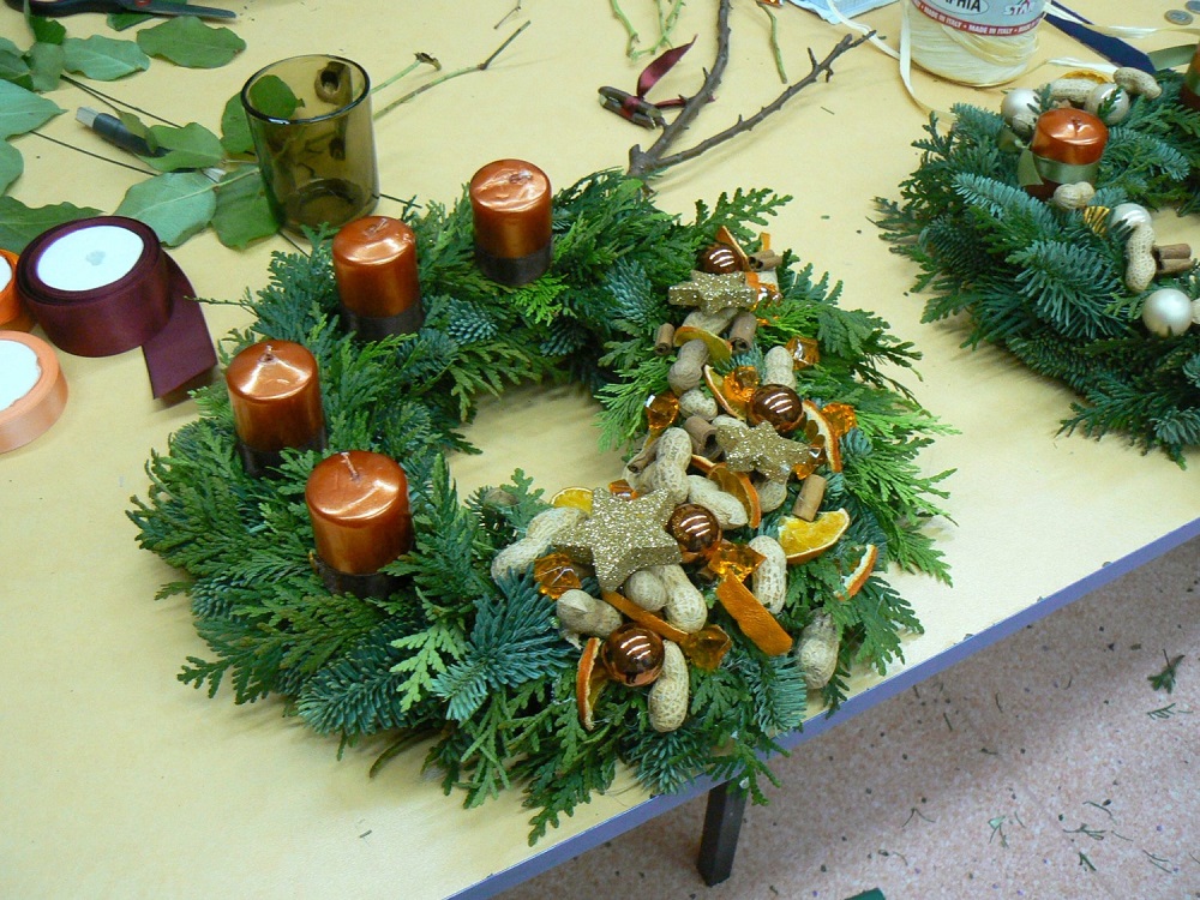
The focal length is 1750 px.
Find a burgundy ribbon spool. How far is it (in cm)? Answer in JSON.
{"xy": [124, 310], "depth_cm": 98.0}
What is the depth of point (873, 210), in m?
1.12
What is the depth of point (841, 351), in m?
0.95
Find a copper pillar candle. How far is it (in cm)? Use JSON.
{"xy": [359, 520], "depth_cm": 80.0}
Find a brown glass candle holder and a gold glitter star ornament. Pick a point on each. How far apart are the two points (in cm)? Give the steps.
Brown glass candle holder: pixel (313, 139), depth ≈ 102.3 cm
Gold glitter star ornament: pixel (623, 537), depth ≈ 81.3 cm
Offset in the image plane ≈ 28.5 cm
Depth offset = 102.3 - 81.3 = 21.0 cm
Straight-line distance = √(offset in the image plane² + depth offset²) = √(28.5² + 21.0²) = 35.4 cm
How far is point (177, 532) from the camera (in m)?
0.86
